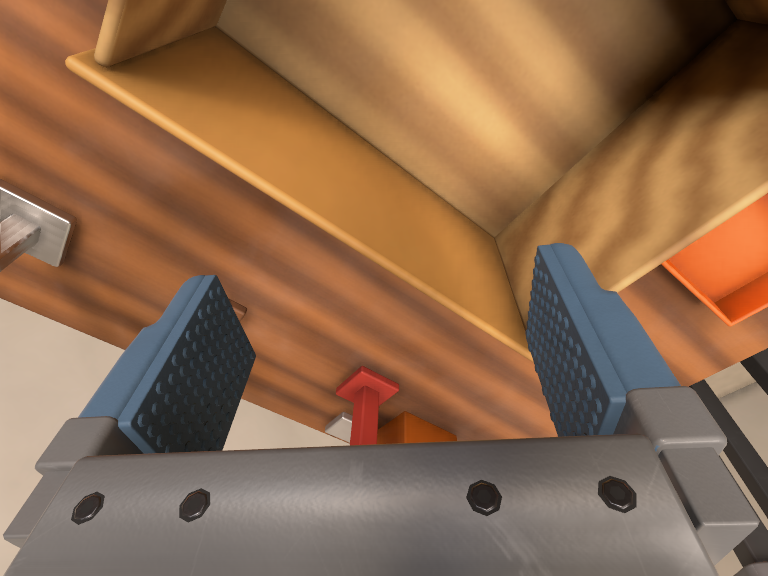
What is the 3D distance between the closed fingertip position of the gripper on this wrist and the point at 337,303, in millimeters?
165

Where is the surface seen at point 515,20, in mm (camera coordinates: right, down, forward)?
(55, -112, 171)

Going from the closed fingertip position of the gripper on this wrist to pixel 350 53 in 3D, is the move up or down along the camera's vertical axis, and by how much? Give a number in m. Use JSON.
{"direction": "up", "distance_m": 0.110}

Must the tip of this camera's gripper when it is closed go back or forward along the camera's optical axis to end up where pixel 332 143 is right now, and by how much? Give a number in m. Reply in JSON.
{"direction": "forward", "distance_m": 0.046}

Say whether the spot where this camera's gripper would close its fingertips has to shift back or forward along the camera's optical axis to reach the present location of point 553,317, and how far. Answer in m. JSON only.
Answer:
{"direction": "back", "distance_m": 0.028}

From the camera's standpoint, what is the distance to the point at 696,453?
0.213 ft

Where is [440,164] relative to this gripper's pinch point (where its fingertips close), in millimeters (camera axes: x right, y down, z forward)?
(31, -70, 80)

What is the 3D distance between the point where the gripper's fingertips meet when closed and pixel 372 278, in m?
0.15

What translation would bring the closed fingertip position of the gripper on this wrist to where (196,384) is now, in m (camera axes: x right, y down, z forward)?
(-0.049, 0.020, -0.022)

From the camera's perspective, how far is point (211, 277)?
0.403 ft

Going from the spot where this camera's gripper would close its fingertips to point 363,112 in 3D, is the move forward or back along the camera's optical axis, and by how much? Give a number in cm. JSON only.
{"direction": "forward", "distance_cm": 6.5}

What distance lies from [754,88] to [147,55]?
0.21 m

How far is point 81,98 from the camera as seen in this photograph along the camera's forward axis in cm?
20.9

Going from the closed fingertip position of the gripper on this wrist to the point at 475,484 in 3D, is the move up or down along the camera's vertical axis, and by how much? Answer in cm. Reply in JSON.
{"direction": "down", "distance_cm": 2.2}

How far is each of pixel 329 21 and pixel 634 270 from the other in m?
0.16

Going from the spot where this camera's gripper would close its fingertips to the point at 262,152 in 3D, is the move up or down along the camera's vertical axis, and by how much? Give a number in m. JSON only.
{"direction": "up", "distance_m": 0.051}

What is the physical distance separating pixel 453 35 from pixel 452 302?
0.12 m

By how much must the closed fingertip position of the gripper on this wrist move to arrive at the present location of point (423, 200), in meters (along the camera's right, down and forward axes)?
(0.022, -0.050, 0.073)

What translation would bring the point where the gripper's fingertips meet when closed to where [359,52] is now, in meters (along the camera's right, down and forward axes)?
(-0.009, -0.110, 0.049)

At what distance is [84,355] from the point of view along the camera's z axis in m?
1.25
